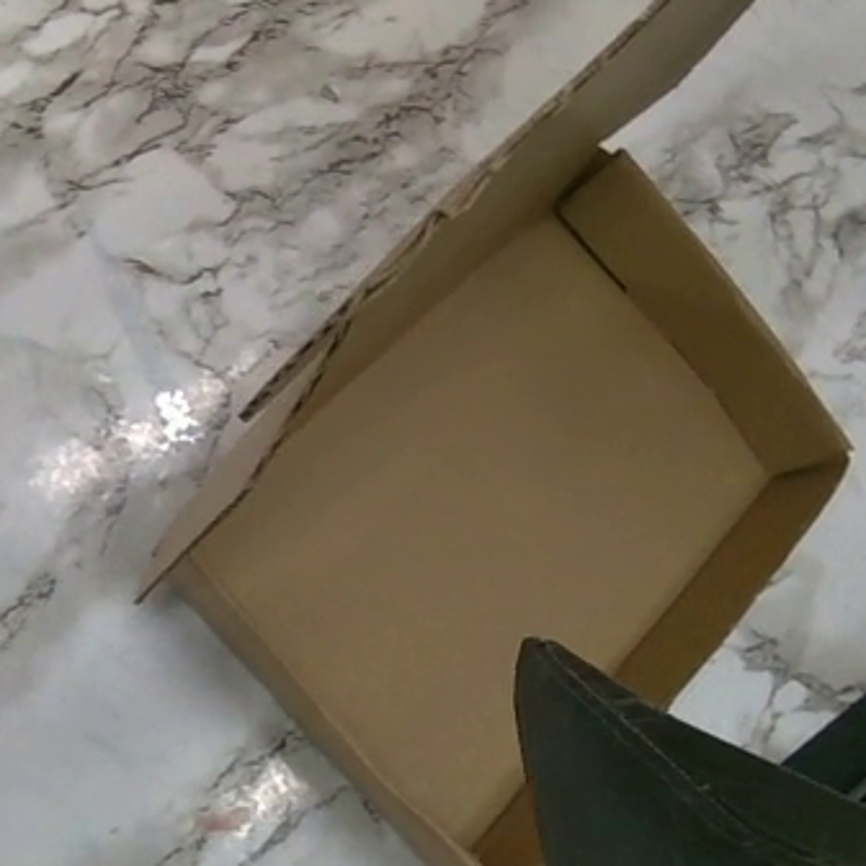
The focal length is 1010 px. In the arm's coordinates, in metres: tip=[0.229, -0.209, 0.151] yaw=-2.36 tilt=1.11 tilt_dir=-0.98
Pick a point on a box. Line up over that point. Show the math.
Box: at (547, 434)
Going straight down, the gripper lands at: (91, 700)
Error right in the picture ~ 0.146 m
Error up in the picture ~ 0.089 m
Picture right, in the arm's axes = (cos(yaw), sin(yaw)) = (cos(-2.36), sin(-2.36)) = (-0.710, -0.704)
Picture up, in the arm's axes = (-sin(yaw), cos(yaw)) = (0.704, -0.710)
Move = error right * picture right + error up * picture up = 0.146 * (-0.710, -0.704) + 0.089 * (0.704, -0.710) = (-0.041, -0.166) m
New position = tip + move = (0.229, -0.209) + (-0.041, -0.166) = (0.188, -0.375) m
Distance to move = sqrt((-0.041)**2 + (-0.166)**2) = 0.171 m
Lined up to begin with (within 0.02 m)? 0.171 >= 0.02, so no
